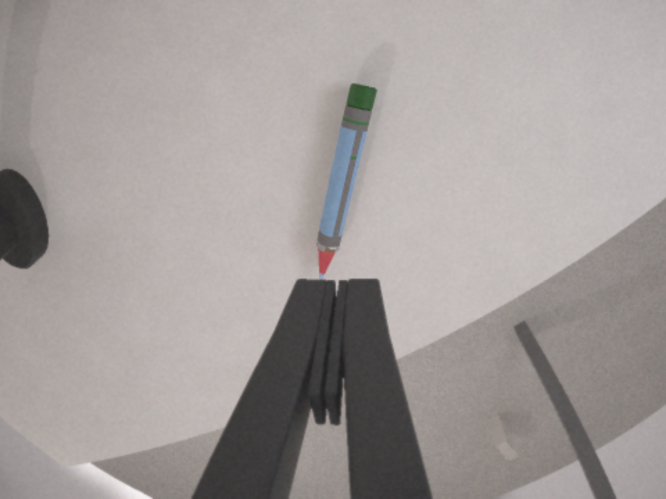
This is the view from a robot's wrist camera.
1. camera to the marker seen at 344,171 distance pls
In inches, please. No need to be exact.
7 inches
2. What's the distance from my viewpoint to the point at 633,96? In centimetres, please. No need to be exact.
16 centimetres
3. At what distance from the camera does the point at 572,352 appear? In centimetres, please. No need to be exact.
160 centimetres
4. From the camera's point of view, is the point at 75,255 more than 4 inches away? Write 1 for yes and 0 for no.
1
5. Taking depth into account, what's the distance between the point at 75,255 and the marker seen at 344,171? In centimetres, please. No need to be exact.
24 centimetres
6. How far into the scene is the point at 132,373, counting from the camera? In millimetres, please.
307 millimetres
